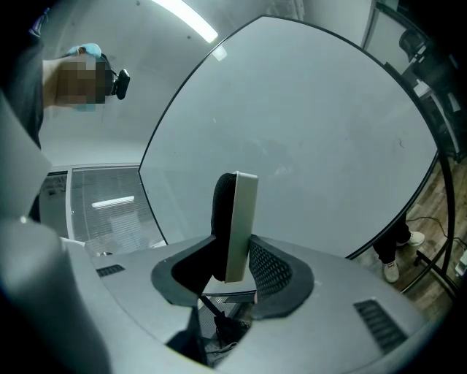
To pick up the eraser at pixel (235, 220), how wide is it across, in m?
Close to 0.036 m.

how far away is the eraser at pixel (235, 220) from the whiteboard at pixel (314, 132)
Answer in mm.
I'd say 242 mm.

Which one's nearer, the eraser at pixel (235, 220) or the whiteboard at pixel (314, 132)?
The eraser is closest.

